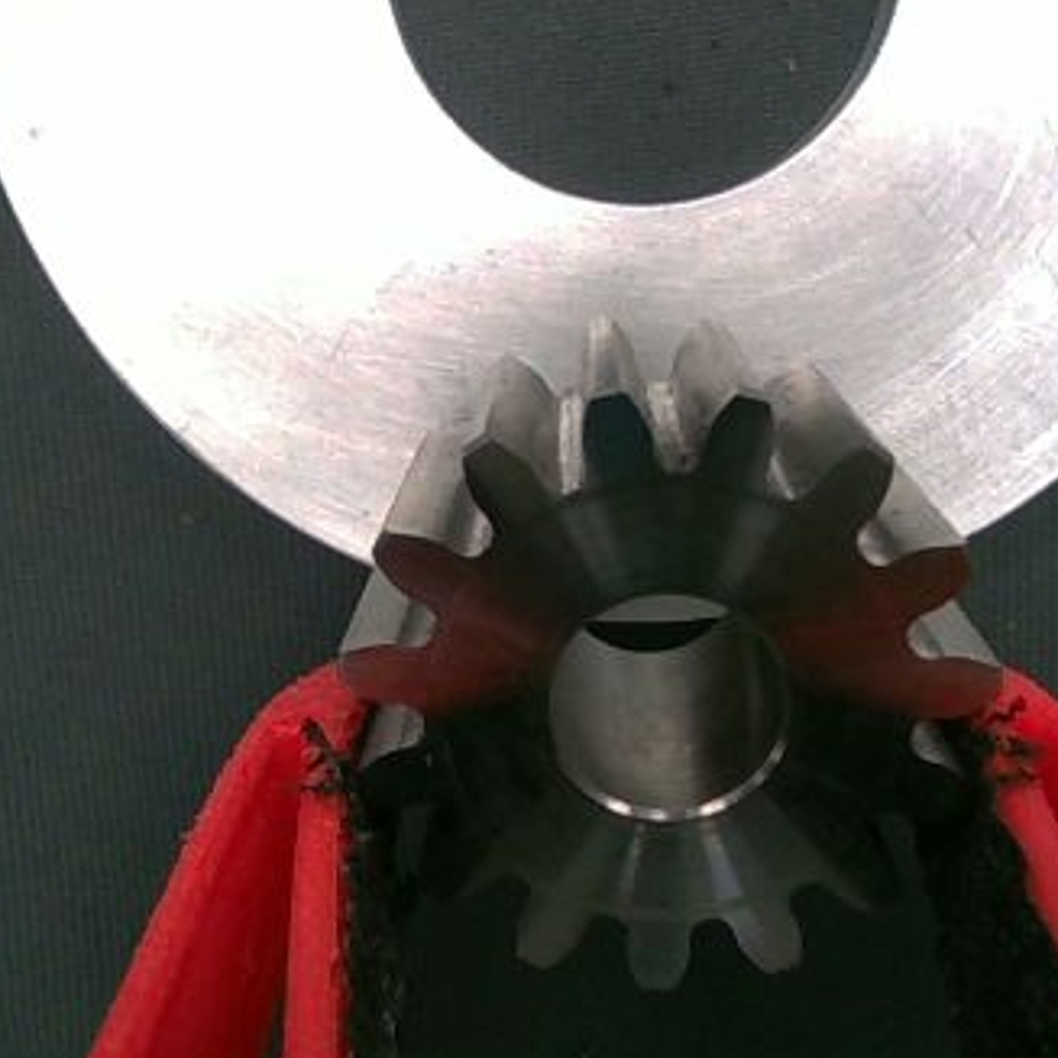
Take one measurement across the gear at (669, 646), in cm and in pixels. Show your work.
Physical size ~ 4.0 cm
Edges: (433, 849), (891, 458)
Apparent size = sqrt((891 - 433)**2 + (849 - 458)**2) = 602 px
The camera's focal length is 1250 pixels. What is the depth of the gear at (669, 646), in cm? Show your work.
Depth = focal length * physical size / apparent size = 1250 * 4.0 / 602 = 8.3 cm
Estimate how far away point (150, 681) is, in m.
0.14
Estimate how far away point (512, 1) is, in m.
0.13
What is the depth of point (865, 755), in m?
0.08
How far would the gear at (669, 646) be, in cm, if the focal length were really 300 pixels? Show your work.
Depth = focal length * physical size / apparent size = 300 * 4.0 / 602 = 2.0 cm
